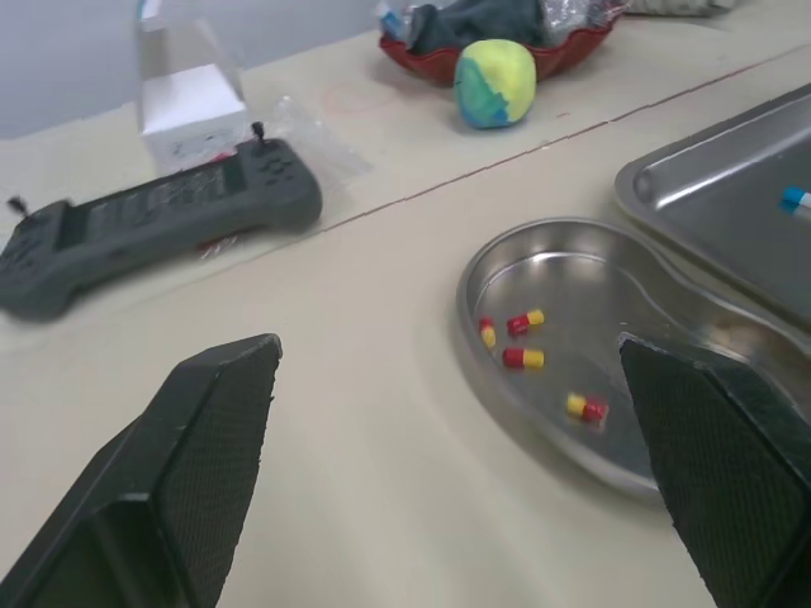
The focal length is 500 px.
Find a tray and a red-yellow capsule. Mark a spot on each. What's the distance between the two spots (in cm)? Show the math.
Tray: at (707, 190), depth ~ 32.3 cm
Red-yellow capsule: at (516, 357), depth ~ 24.1 cm
Gap in the image plane ~ 17.6 cm
Depth gap = 32.3 - 24.1 = 8.2 cm
Straight-line distance = sqrt(gap in the image plane**2 + depth gap**2) = sqrt(17.6**2 + 8.2**2) = 19.4 cm
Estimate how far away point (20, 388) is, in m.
0.28
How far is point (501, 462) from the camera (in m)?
0.20
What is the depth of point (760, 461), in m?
0.06
